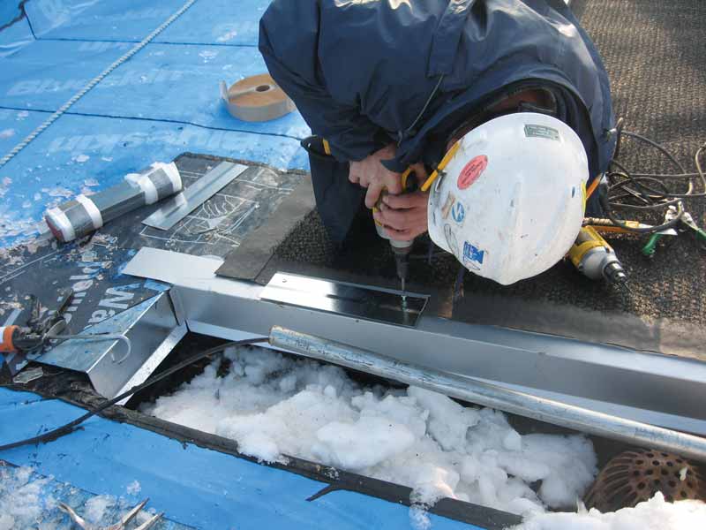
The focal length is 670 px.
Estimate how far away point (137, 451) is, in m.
1.069
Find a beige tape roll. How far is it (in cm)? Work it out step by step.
Pixel: (256, 99)
Edges: (221, 94), (293, 103)
Size in pixels = √((293 − 221)² + (103 − 94)²) = 73 px
Physical size ≈ 20.2 cm
Depth = focal length × physical size / size in pixels = 670 × 20.2 / 73 = 185.4 cm
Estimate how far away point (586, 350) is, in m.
1.113
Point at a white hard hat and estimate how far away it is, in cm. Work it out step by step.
Pixel: (511, 197)
Edges: (463, 264), (562, 123)
Size in pixels = √((562 − 463)² + (264 − 123)²) = 172 px
Physical size ≈ 23.4 cm
Depth = focal length × physical size / size in pixels = 670 × 23.4 / 172 = 91.2 cm
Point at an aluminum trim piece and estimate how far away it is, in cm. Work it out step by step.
Pixel: (345, 299)
Edges: (266, 287), (423, 310)
Size in pixels = √((423 − 266)² + (310 − 287)²) = 159 px
Physical size ≈ 29.3 cm
Depth = focal length × physical size / size in pixels = 670 × 29.3 / 159 = 123.5 cm
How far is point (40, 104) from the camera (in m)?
2.016
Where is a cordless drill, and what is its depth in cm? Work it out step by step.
Pixel: (395, 244)
Edges: (402, 299), (408, 168)
Size in pixels = √((408 − 402)² + (299 − 168)²) = 131 px
Physical size ≈ 22.9 cm
Depth = focal length × physical size / size in pixels = 670 × 22.9 / 131 = 117.1 cm
